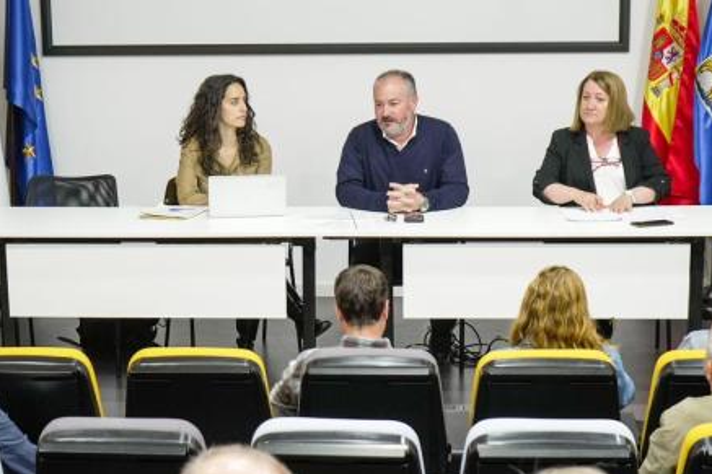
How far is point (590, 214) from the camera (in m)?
5.965
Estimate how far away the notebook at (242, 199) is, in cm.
596.9
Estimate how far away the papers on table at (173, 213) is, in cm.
611.7
